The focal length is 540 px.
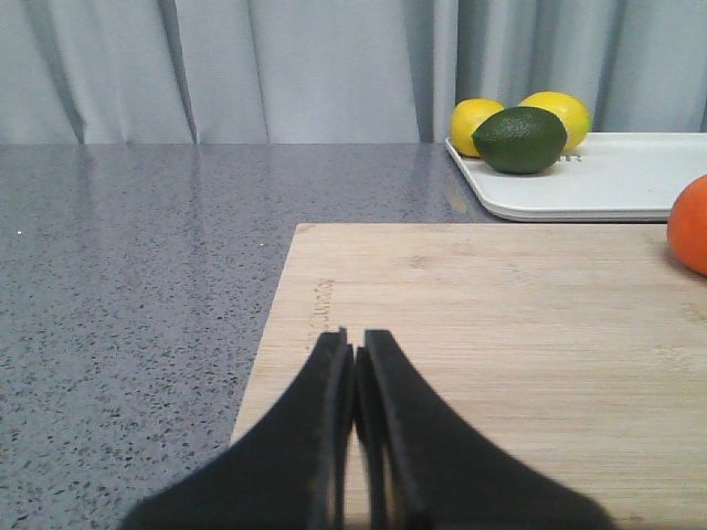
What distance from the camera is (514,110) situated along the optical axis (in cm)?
52.2

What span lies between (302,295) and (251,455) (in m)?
0.219

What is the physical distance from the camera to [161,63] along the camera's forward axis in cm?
62.9

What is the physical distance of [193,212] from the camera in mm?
455

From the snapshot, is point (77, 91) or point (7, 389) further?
point (77, 91)

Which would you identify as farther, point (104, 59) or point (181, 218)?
point (104, 59)

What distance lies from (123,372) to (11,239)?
22.0 centimetres

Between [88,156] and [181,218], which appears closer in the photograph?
[181,218]

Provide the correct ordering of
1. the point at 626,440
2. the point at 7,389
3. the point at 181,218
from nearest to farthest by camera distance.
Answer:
the point at 626,440 < the point at 7,389 < the point at 181,218

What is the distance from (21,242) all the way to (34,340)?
15.2cm

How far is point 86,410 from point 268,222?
0.732 ft

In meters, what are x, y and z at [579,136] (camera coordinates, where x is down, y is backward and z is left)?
(-0.112, -0.584, -0.241)

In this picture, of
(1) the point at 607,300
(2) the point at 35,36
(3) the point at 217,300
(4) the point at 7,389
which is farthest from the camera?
(2) the point at 35,36

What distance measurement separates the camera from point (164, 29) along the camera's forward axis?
0.616 metres

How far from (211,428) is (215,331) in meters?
0.073

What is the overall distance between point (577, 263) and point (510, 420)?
152 millimetres

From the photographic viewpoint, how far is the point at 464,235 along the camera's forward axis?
1.191ft

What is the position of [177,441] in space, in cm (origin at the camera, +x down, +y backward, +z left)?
(7.9, -21.4, 6.9)

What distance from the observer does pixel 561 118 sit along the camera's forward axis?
0.570 m

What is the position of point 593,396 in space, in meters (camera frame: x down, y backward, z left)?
(0.061, -0.214, -0.094)

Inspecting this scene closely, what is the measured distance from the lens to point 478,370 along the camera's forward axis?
22.9 centimetres

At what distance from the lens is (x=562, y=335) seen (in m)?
0.253

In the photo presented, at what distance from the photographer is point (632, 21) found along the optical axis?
0.656 metres
